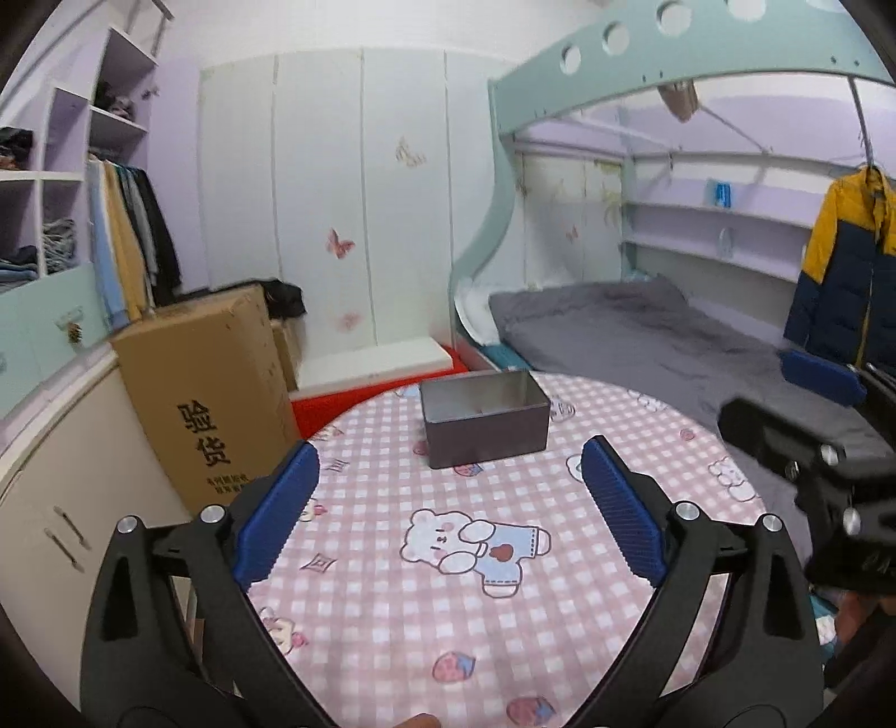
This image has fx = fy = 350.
If a hook dragged the grey cover at [639, 337] horizontally until it reached the nearer side edge of the picture, would it move right or left?
right
Would turning the camera right swing it toward or away from the cardboard box at [284, 335]?
away from
